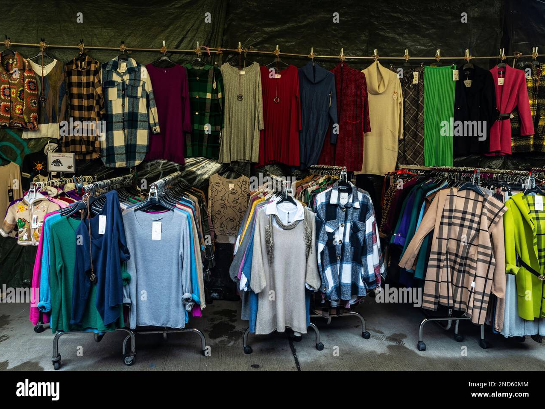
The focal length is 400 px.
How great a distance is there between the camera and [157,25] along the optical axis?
4.33 metres

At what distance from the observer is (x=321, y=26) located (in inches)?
180

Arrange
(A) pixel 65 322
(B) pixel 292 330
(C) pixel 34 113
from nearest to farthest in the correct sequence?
(A) pixel 65 322
(B) pixel 292 330
(C) pixel 34 113

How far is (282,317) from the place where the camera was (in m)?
3.02

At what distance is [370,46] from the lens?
466 cm

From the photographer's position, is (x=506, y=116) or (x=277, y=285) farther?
(x=506, y=116)

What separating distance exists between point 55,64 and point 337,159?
3.14 metres

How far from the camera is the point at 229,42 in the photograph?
4.47 meters

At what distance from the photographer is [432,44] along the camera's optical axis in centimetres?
471

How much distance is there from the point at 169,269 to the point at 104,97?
7.42 feet

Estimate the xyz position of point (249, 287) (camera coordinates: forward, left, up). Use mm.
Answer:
(2949, 174, -621)

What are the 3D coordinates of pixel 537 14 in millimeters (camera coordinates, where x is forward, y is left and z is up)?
(4629, -3095, 2223)

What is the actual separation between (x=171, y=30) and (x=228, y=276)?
280cm

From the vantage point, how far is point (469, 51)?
4.73 m

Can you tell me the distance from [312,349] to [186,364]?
1.02 m

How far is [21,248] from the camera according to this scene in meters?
4.45

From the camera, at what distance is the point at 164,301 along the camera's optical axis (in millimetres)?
2869

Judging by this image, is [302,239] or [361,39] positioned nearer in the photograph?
[302,239]

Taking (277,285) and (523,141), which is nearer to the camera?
(277,285)

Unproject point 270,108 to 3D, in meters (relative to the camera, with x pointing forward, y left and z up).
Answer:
(4.33, 0.03, 1.05)

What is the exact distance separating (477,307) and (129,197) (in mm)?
2906

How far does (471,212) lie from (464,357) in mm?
1162

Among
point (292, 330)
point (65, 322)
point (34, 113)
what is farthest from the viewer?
point (34, 113)
